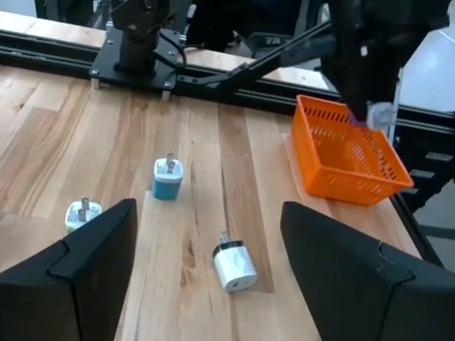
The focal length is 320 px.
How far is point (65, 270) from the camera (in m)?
0.061
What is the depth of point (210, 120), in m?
0.483
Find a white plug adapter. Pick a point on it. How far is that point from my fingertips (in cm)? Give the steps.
Where the fingertips would meet: at (211, 221), depth ≈ 11.0 cm
White plug adapter: at (230, 255), depth ≈ 28.3 cm
Forward = object depth - fingertip depth = 28.3 - 11.0 = 17.3 cm
Right of the fingertips ≈ 3.4 cm
Down from the fingertips ≈ 6.1 cm
Total distance = √(forward² + right² + down²) = √(17.3² + 3.4² + 6.1²) = 18.7 cm
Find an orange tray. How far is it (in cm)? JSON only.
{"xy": [350, 161], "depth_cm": 46.3}
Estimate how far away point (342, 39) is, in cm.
32.0
